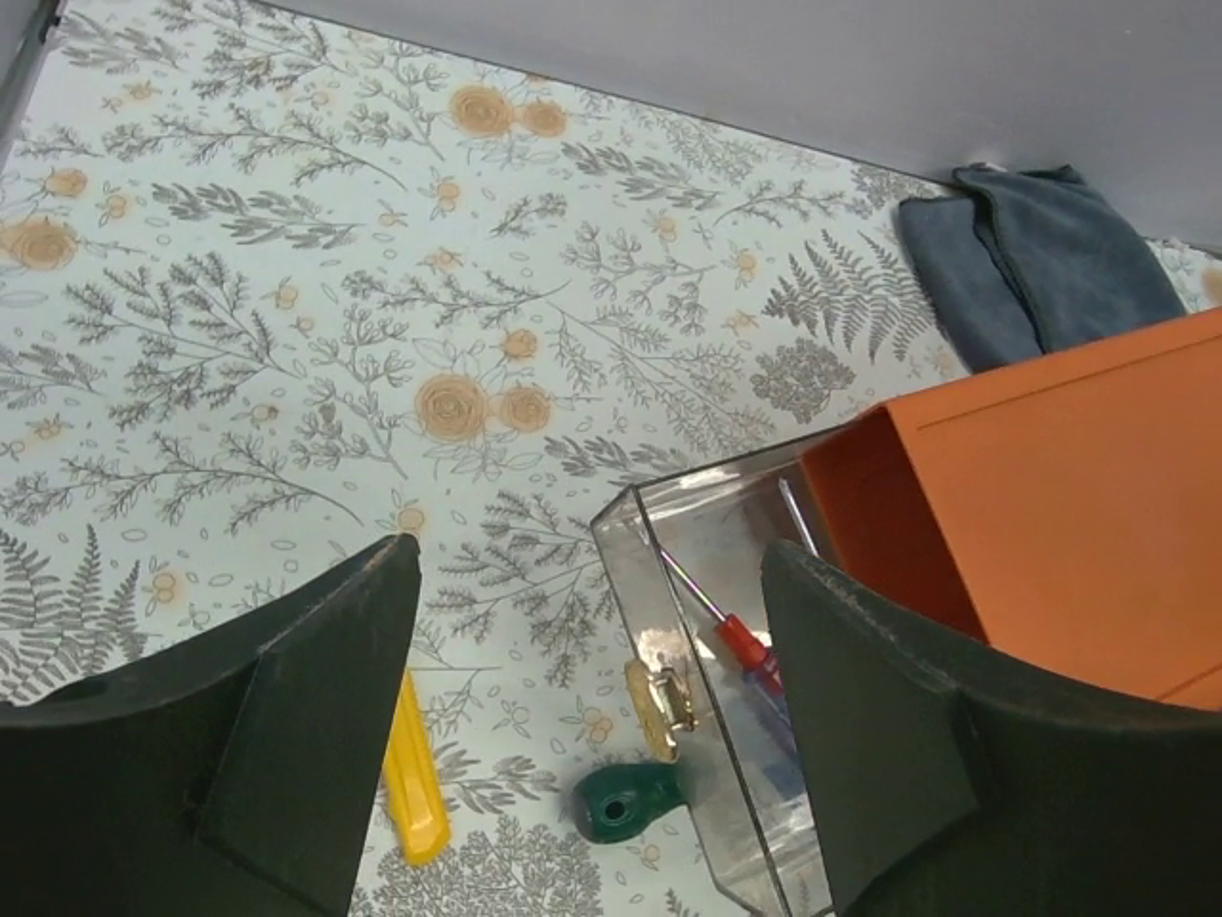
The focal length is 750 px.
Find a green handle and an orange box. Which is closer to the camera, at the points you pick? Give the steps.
Green handle: at (621, 797), depth ≈ 34.1 cm
Orange box: at (1033, 505), depth ≈ 30.8 cm
Comparison: 30.8 < 34.1
Closer: orange box
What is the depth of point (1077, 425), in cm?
32.8
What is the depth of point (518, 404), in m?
0.42
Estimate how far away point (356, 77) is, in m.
0.45
